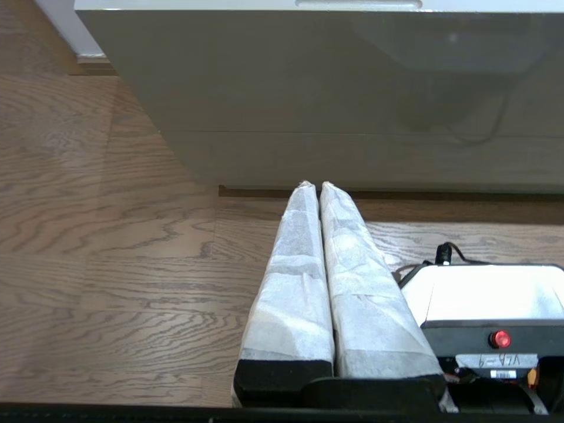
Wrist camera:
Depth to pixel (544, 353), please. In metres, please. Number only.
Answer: 0.594
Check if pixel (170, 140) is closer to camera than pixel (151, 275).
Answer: yes
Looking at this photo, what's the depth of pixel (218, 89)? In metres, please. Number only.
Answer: 0.508
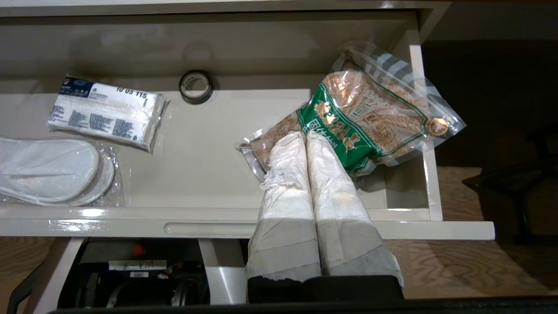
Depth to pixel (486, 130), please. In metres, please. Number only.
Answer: 0.902
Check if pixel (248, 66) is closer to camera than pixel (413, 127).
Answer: no
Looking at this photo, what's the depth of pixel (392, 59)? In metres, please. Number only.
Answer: 0.388
